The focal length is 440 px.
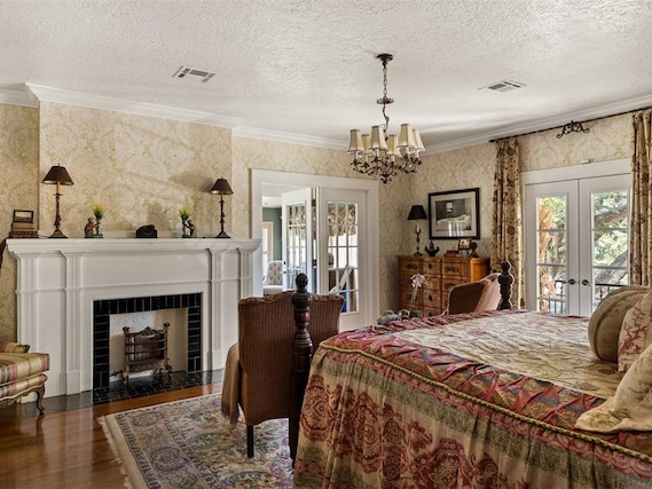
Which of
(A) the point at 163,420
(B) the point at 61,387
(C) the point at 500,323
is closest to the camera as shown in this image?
(C) the point at 500,323

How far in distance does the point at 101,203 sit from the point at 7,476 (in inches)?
93.2

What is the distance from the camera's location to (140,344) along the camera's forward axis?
4.08 meters

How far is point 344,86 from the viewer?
12.2ft

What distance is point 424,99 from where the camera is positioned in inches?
161

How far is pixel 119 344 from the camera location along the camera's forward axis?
413cm

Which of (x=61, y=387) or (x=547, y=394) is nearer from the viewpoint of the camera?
(x=547, y=394)

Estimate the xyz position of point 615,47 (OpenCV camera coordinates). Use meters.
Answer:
(1.95, -1.33, 3.00)

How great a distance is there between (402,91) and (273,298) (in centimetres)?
234

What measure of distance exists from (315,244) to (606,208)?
3.25 m

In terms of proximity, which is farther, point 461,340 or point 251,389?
point 251,389

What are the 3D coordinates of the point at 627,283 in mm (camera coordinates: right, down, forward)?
(2845, 368, 4214)

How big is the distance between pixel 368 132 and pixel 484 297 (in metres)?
2.62

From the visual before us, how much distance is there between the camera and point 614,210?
14.3 ft

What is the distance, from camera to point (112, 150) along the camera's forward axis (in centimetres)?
407

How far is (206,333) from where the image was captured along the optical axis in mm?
4484

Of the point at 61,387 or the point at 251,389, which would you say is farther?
the point at 61,387

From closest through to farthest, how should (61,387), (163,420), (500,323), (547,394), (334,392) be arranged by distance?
(547,394)
(334,392)
(500,323)
(163,420)
(61,387)

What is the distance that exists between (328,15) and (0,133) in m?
3.10

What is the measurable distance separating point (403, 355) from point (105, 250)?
311cm

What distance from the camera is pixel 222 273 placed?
4.55m

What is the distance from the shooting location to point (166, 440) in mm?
2832

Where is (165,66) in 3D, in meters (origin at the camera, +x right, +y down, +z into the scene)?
(-1.21, -1.34, 3.26)
